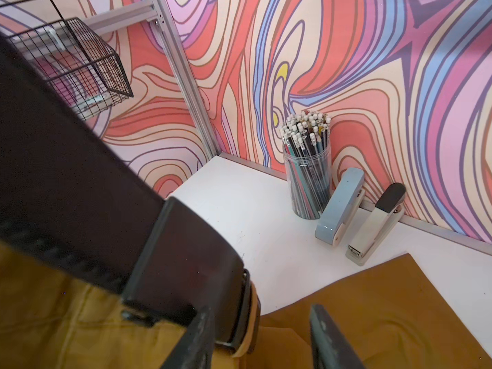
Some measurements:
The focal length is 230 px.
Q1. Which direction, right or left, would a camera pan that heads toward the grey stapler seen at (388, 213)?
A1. Right

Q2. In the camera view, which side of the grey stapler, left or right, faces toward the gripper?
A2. Left

